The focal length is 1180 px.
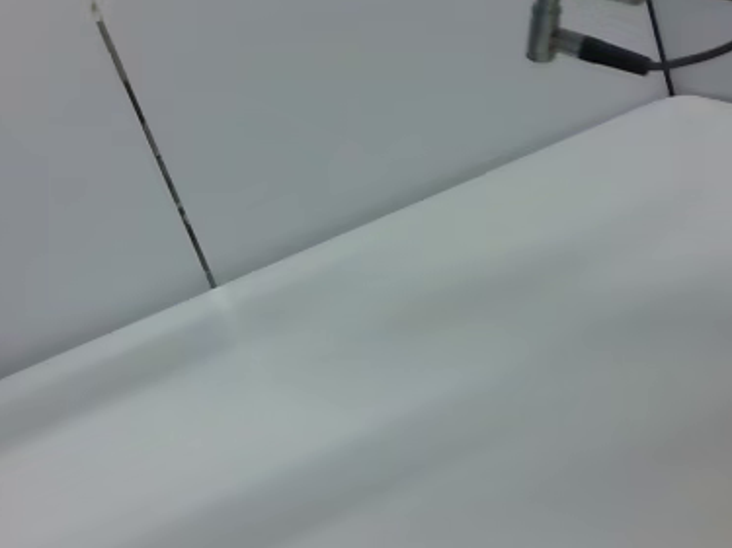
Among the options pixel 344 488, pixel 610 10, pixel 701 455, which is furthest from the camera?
pixel 610 10

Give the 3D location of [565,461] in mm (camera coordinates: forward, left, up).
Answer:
(528, -89, -84)

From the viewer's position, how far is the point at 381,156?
910 millimetres

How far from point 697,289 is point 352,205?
0.342 meters

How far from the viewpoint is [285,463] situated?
23.99 inches

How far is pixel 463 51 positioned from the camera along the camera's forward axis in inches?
35.59

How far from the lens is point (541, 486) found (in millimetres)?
516

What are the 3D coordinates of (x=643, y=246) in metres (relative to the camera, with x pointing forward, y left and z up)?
(0.710, -0.167, 0.016)

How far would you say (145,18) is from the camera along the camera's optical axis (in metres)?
0.823

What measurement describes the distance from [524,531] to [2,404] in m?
0.452

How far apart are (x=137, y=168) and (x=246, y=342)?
0.169 m

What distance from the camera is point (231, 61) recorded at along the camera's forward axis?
2.793ft

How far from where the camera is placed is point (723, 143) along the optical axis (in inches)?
32.32

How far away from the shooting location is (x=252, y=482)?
0.603 meters

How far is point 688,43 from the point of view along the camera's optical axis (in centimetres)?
92.1

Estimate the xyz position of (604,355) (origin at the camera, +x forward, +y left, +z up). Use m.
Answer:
(0.603, -0.122, -0.042)

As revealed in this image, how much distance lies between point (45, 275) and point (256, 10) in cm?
24.4

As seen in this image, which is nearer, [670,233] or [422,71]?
[670,233]

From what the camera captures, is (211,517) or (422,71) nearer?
(211,517)

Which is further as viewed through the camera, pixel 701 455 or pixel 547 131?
pixel 547 131

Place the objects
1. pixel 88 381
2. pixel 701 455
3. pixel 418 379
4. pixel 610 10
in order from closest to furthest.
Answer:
pixel 701 455 → pixel 418 379 → pixel 88 381 → pixel 610 10

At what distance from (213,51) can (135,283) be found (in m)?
0.181

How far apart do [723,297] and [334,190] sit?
1.200 ft
